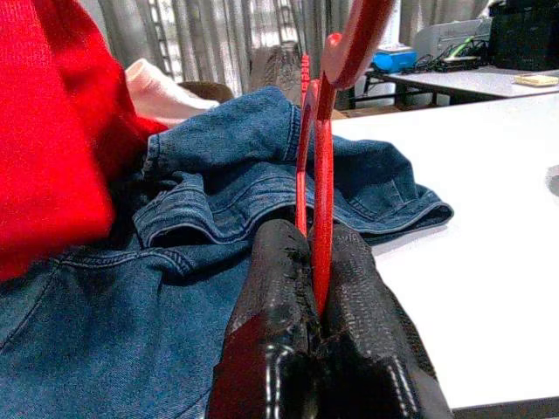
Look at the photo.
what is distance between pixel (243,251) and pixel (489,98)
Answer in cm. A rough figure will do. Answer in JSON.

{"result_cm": 87}

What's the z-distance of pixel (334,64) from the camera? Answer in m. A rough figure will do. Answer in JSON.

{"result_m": 0.07}

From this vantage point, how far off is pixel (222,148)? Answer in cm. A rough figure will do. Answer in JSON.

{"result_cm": 28}

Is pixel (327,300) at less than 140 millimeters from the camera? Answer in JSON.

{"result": true}

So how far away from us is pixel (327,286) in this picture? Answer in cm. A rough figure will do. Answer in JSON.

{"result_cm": 7}

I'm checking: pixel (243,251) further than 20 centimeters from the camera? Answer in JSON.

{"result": true}

